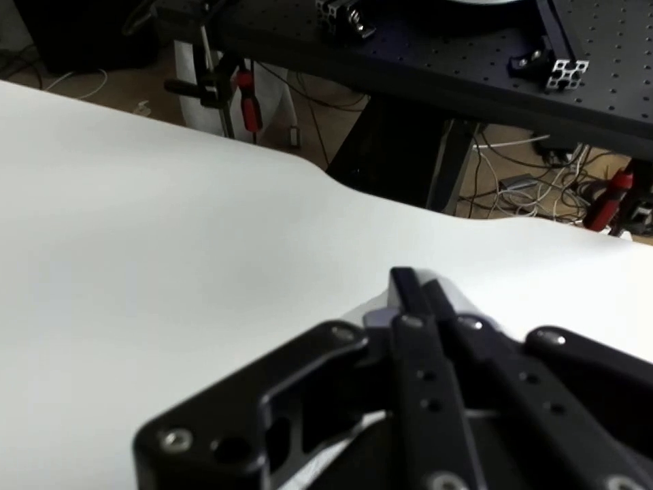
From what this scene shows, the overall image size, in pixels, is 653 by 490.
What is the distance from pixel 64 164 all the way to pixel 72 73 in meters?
1.688

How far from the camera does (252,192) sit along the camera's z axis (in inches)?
20.55

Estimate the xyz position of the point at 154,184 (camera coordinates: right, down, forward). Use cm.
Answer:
(-18.3, -6.5, 53.0)

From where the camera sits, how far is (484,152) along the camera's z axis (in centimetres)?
169.8

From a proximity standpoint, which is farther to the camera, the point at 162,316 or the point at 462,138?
the point at 462,138

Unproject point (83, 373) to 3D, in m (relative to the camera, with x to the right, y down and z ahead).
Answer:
(-0.194, 0.103, 0.398)

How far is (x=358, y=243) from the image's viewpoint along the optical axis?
480 mm

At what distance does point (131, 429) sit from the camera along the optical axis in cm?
37.1

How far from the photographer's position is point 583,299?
1.445 ft

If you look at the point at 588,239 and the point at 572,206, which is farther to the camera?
the point at 572,206

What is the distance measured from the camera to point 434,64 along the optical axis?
1.739ft

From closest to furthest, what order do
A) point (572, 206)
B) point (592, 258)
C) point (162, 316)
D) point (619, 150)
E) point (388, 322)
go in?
point (388, 322), point (162, 316), point (592, 258), point (619, 150), point (572, 206)

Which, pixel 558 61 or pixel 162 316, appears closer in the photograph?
pixel 162 316

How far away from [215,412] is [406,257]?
0.390 meters

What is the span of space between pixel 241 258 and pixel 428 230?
183 mm

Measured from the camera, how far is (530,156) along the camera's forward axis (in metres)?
1.685

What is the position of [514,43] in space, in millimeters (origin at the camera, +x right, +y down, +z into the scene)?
(207, -221, 552)

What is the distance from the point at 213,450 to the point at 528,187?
167.3 centimetres

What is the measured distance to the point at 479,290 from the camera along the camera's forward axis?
0.447 meters

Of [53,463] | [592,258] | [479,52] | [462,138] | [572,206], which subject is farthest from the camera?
[572,206]

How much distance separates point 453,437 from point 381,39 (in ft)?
1.806

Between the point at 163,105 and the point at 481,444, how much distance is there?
1.957 m

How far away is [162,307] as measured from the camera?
0.436 meters
